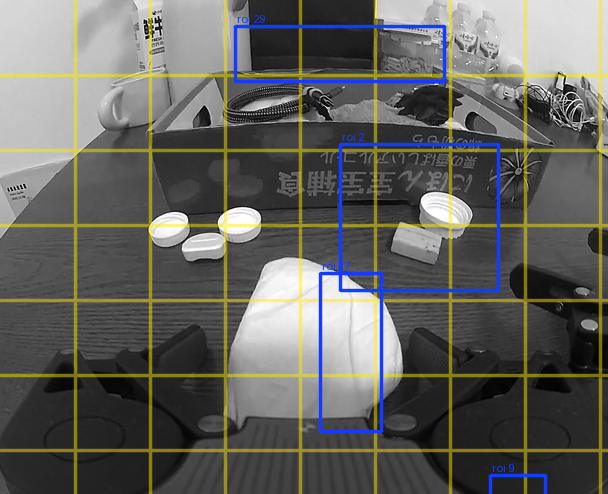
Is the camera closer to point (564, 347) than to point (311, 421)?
no
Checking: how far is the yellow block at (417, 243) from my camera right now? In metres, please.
I'd estimate 0.192 m.
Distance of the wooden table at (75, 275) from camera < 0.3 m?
yes
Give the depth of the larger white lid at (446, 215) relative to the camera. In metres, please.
Somewhere near 0.208 m.
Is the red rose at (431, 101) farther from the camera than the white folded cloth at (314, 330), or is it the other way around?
The red rose, it's more distant.
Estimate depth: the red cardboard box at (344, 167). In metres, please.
I'd say 0.212 m.
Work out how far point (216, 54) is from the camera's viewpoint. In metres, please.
0.388 m.
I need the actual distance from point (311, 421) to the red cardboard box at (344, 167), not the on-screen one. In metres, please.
Around 0.179 m.
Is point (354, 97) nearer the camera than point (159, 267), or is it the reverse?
Point (159, 267) is closer.
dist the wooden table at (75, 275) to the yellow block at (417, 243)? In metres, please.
I get 0.237 m.
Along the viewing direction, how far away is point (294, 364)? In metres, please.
Close to 0.124 m.
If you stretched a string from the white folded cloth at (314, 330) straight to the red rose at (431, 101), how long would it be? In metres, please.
I get 0.221 m.
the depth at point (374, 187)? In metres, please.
It's roughly 0.225 m from the lens.
